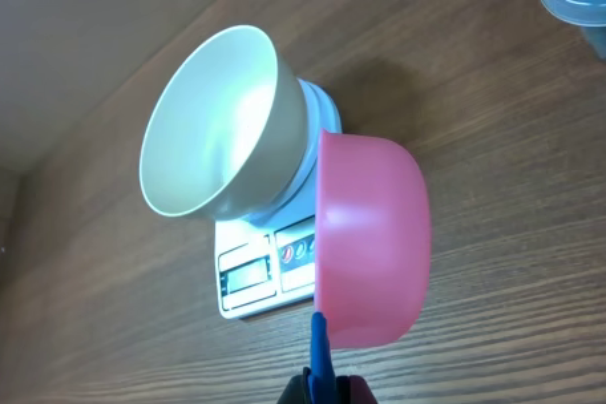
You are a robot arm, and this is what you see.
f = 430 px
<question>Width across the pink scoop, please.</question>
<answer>3 centimeters</answer>
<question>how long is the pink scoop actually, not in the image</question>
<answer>6 centimeters</answer>
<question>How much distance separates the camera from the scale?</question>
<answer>38 centimeters</answer>
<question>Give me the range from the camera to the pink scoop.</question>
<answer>12 centimeters</answer>
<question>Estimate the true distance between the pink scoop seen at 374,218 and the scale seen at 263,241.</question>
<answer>27 centimeters</answer>
